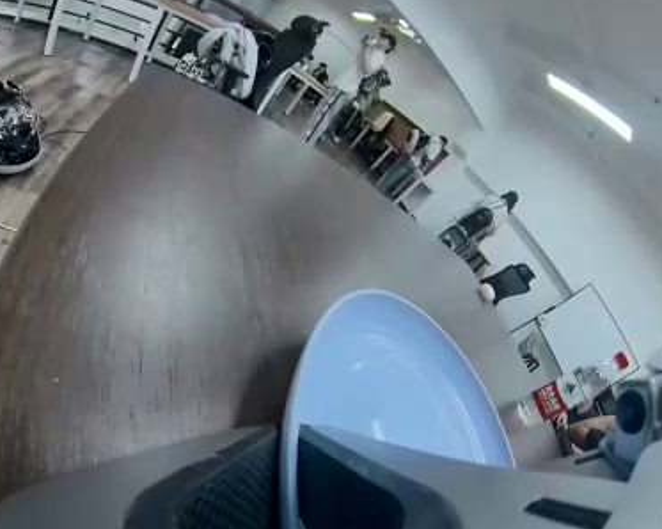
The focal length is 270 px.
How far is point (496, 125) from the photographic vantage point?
13.851 ft

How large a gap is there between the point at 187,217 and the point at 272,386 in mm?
119

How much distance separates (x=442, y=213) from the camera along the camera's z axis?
4.543 m

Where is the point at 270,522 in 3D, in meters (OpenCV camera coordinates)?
(-0.018, 0.093, 0.069)

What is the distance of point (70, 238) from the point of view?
9.3 centimetres

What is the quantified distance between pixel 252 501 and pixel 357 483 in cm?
3.7

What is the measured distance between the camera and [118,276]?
102 millimetres

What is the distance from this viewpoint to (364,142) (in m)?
5.400

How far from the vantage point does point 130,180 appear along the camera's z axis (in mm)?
143

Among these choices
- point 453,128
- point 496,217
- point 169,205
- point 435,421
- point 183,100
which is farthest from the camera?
point 453,128

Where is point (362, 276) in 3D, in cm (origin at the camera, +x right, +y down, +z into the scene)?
(3.3, 1.2, 28.2)

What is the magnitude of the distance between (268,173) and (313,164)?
14.4 centimetres

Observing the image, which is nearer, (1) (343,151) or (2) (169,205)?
(2) (169,205)

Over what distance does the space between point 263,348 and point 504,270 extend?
12.955ft

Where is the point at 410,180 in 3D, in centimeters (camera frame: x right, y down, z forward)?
(143.4, -150.2, 479.0)

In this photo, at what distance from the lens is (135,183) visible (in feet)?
0.476

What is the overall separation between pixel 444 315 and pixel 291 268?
0.300 m

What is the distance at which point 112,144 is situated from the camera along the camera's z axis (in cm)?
15.1

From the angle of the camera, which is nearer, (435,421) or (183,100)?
(435,421)

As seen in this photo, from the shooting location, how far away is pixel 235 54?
48.61 inches

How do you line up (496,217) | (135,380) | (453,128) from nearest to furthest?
1. (135,380)
2. (496,217)
3. (453,128)

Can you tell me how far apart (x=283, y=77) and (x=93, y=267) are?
3532 millimetres
